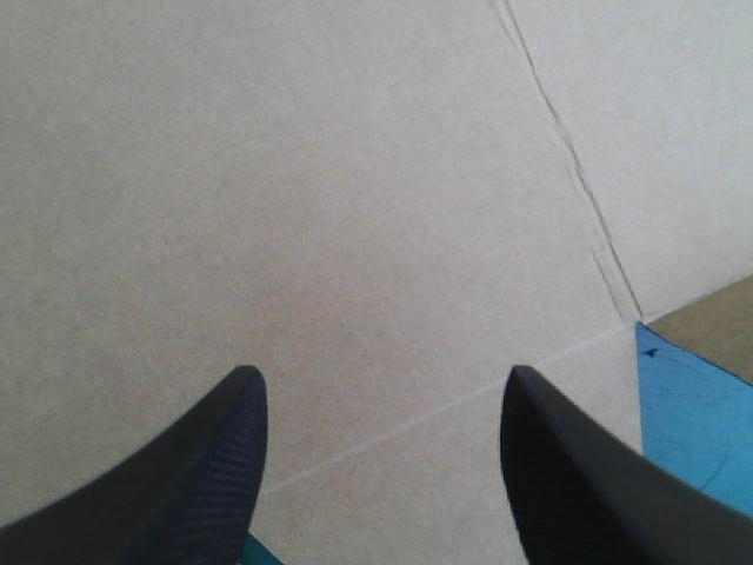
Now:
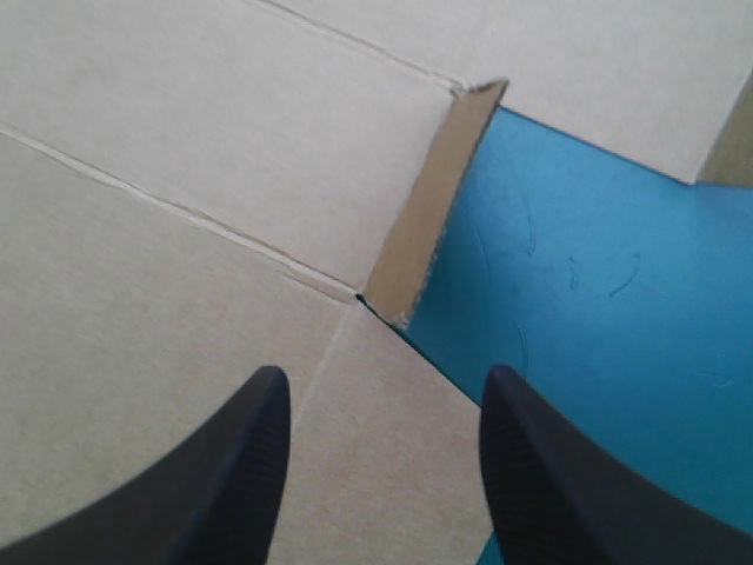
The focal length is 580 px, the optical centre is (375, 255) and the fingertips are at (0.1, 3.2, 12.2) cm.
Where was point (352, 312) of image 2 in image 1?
[621, 332]
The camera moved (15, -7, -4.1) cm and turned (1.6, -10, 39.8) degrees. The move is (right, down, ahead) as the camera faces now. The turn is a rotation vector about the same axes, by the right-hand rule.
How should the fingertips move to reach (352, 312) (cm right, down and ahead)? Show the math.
Same point in image 1: (621, 332)
Lens distortion: small
With the camera's turn undone = (621, 332) rotated by (-1.6, 10, -39.8) degrees = (740, 127)
Parallax in x = 740 - 352 = 388 px
Pixels from centre = 740 - 375 = 365 px
Depth = (focal length * move right - pixels from centre * move ahead) / parallax = (580 * 15 - 365 * (-4.1)) / 388 = (8700 - (-1496.5)) / 388 = 10196.5 / 388 = 26.3 cm
Right of the camera = (x - centre x) * depth / focal length = (352 - 375) * 26.3 / 580 = -1.0 cm
Down from the camera = (y - centre y) * depth / focal length = (312 - 255) * 26.3 / 580 = 2.6 cm
Offset = (right, down, depth) - fingertips = (-1.0, 2.6, 26.3) - (0.1, 3.2, 12.2) = (-1.1, -0.6, 14.1) cm
Would the fingertips close on that exact spot? no
